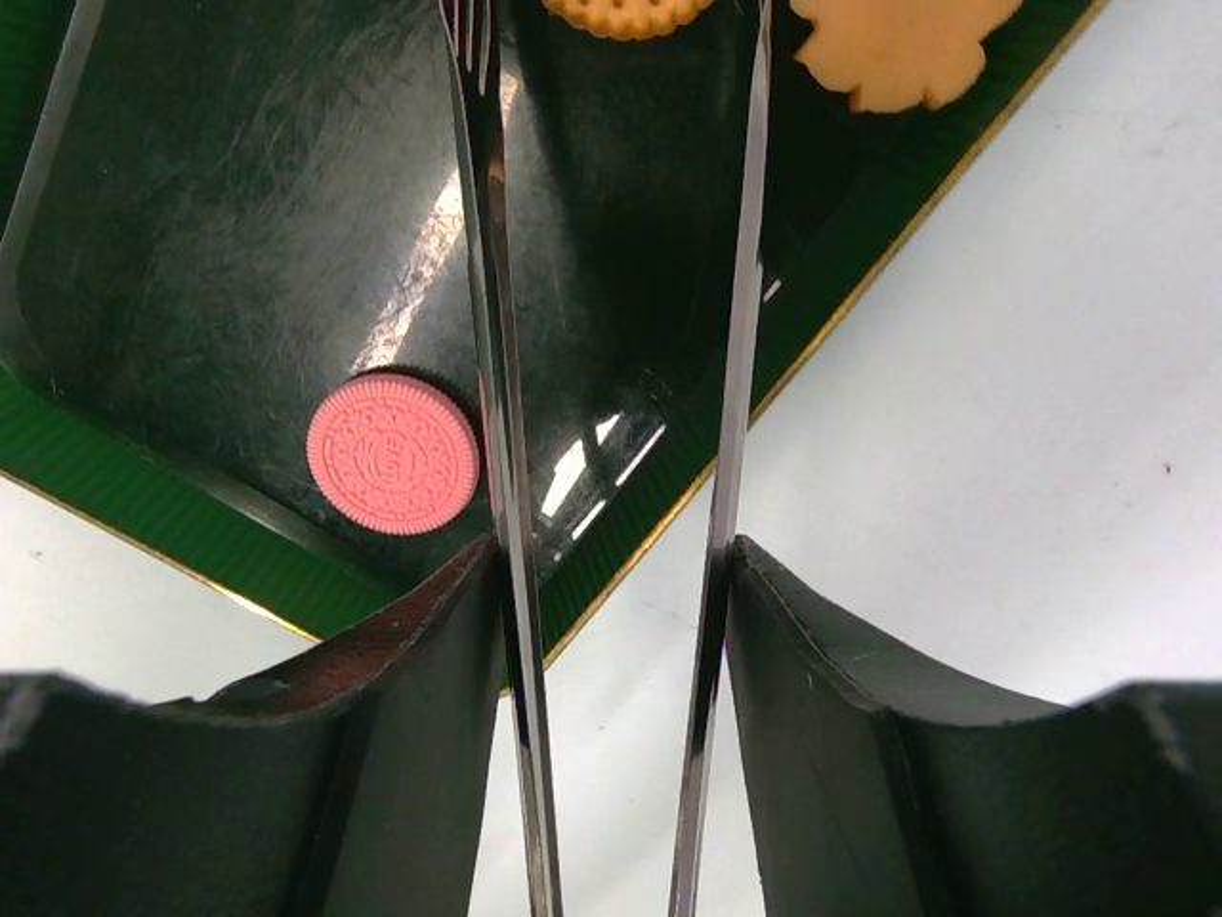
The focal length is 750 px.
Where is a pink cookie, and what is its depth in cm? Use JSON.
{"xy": [392, 449], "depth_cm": 19.2}
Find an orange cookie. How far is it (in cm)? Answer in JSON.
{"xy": [902, 56], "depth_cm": 14.4}
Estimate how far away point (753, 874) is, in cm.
27.2
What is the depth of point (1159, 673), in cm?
22.6
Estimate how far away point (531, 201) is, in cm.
17.2
